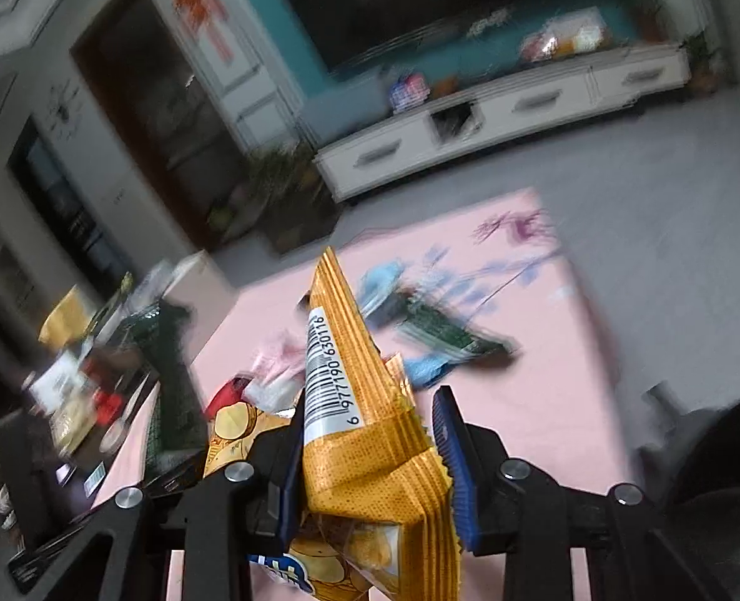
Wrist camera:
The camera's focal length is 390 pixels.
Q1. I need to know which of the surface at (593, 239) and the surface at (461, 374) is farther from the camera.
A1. the surface at (593, 239)

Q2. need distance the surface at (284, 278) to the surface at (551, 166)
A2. roughly 1274 millimeters

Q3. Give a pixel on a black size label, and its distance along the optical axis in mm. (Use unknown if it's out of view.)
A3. unknown

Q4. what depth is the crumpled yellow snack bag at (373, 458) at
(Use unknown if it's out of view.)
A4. roughly 83 millimeters

